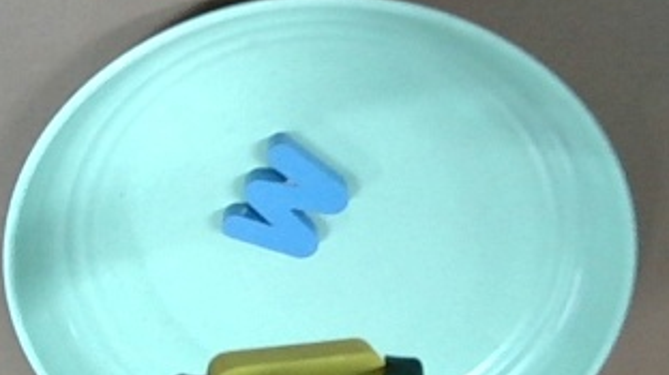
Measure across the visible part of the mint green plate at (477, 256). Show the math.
Physical size ~ 19.0 cm
Edges: (11, 201), (632, 235)
Apparent size = sqrt((632 - 11)**2 + (235 - 201)**2) = 622 px
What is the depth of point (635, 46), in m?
0.264
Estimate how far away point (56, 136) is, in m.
0.238
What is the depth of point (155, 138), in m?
0.264
